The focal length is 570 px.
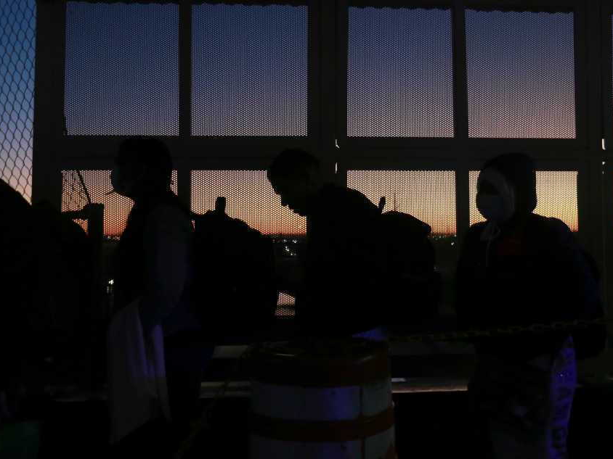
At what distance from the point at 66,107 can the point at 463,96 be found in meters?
3.24

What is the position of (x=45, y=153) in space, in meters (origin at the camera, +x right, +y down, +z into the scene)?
(-2.04, -0.60, 4.42)

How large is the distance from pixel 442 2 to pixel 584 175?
6.23ft

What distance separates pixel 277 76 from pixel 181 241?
2.63 m

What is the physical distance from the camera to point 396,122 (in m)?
4.80

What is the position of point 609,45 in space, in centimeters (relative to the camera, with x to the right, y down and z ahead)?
(258, -157, 498)

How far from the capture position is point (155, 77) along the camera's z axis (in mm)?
4573

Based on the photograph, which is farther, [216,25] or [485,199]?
[216,25]

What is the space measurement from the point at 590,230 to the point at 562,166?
597mm

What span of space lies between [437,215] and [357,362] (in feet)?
10.8

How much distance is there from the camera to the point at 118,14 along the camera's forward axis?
14.9 ft

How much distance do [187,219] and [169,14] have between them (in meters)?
2.76

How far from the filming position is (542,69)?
4957mm

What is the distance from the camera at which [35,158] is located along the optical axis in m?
4.41

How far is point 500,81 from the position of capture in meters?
4.91

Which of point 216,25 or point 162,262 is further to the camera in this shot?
point 216,25

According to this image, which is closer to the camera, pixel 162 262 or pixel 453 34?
pixel 162 262

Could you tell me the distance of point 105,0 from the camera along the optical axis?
4.53 meters

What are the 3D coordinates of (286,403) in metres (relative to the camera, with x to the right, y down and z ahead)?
(-0.06, 0.53, 1.73)

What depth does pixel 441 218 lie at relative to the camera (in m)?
4.85

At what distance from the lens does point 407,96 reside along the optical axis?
4799 millimetres
